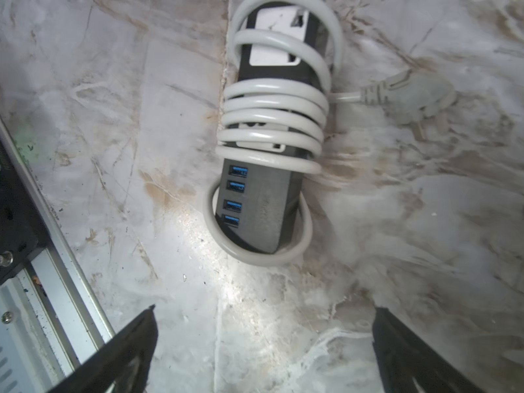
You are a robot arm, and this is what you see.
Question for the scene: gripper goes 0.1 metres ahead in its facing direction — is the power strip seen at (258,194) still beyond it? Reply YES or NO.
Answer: NO
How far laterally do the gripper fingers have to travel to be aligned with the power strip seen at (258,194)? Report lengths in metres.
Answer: 0.006 left
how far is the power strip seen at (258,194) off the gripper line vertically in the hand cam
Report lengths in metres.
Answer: 0.026 up
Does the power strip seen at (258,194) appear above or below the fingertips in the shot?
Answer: above
